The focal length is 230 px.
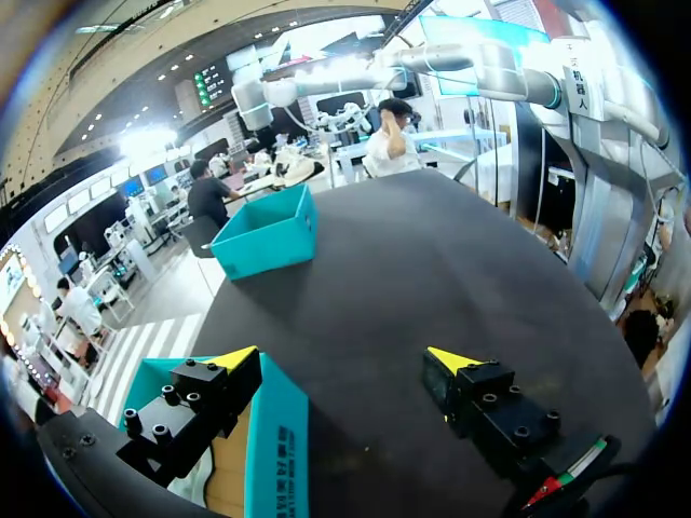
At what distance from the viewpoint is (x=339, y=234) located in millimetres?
746

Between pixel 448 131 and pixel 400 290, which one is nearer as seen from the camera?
pixel 400 290

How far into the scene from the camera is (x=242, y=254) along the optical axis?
0.634m

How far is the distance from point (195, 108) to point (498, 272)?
8021 millimetres

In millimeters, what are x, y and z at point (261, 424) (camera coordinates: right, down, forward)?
(-86, 169, 186)

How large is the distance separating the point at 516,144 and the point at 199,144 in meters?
7.982

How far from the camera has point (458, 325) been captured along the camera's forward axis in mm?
369

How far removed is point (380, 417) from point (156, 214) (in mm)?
6919

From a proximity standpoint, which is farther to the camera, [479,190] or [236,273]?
[479,190]

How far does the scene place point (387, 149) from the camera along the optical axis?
131.6 centimetres

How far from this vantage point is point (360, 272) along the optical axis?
564 mm

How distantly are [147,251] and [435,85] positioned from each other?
25.958ft

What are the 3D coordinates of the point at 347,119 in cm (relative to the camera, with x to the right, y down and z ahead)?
(5.7, -223.1, 301.0)

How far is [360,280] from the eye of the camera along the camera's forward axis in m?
0.541

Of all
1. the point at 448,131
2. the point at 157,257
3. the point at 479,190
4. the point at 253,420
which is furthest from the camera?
the point at 157,257

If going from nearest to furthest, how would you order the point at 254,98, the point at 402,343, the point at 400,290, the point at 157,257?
the point at 402,343
the point at 400,290
the point at 254,98
the point at 157,257

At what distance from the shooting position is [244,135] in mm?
5701

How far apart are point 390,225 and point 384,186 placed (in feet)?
1.320

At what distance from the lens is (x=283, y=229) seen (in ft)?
1.970

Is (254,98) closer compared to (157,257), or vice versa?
(254,98)

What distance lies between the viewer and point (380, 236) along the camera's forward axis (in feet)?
2.211

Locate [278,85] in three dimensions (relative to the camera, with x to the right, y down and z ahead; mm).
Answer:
(-218, -595, 566)

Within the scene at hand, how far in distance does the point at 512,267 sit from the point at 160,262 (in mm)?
5283
